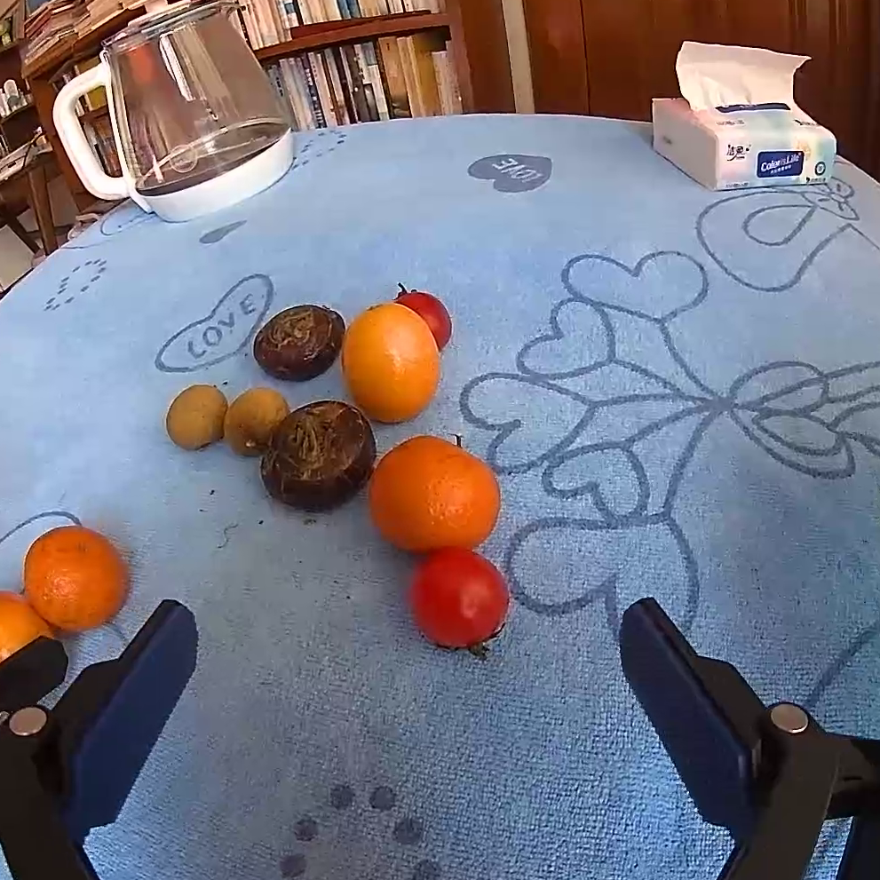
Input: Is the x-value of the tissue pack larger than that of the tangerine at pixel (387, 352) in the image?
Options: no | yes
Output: yes
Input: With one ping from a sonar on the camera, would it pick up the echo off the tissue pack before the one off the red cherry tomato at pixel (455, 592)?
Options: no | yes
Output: no
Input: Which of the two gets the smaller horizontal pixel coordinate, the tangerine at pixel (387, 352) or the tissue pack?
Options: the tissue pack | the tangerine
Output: the tangerine
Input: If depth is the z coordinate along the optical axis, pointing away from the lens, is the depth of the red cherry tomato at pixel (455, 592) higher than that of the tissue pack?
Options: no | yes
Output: no
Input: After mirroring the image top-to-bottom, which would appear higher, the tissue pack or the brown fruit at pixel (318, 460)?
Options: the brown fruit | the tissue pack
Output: the brown fruit
